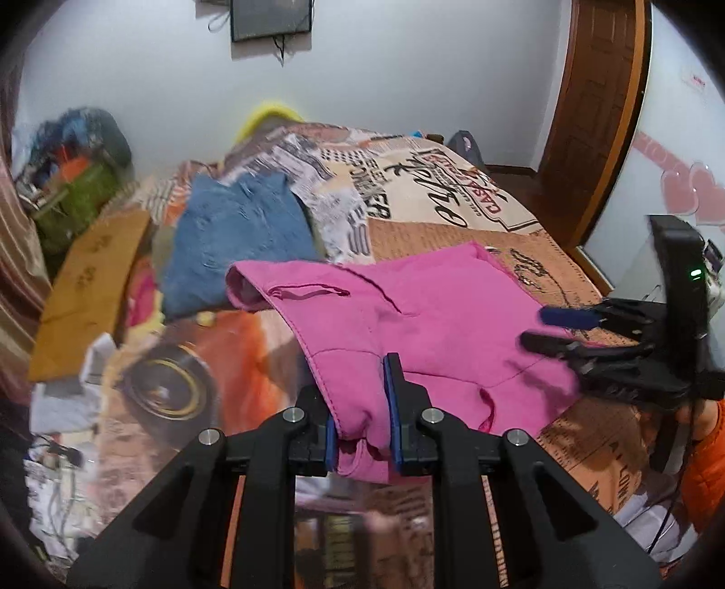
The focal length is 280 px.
farther from viewpoint the printed bedspread at (453, 195) vs the spot at pixel (506, 394):
The printed bedspread at (453, 195).
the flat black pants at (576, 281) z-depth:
No flat black pants visible.
camera-to-spot at pixel (529, 238) distance:
47.8cm.
